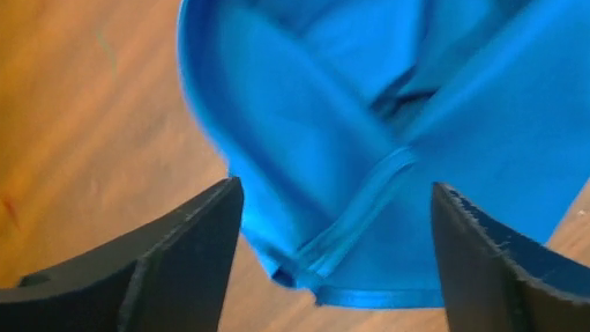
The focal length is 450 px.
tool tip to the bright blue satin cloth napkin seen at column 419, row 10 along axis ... 4 in
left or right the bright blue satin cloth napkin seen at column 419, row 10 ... right
